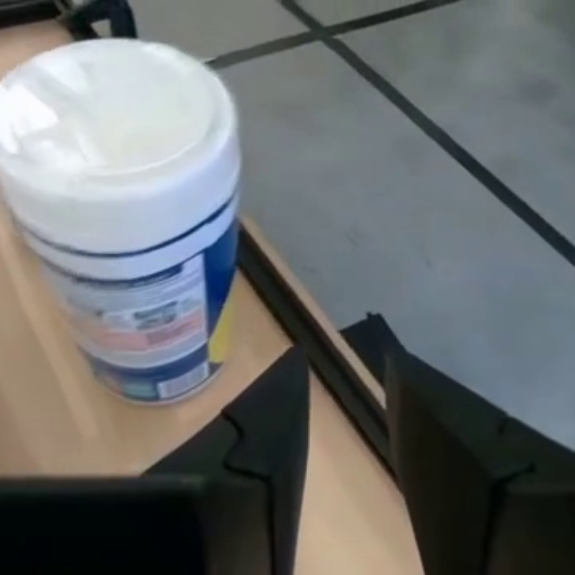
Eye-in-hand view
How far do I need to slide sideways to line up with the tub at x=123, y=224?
Estimate: 0.081 m left.
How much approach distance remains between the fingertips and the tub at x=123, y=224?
About 0.103 m, forward only.
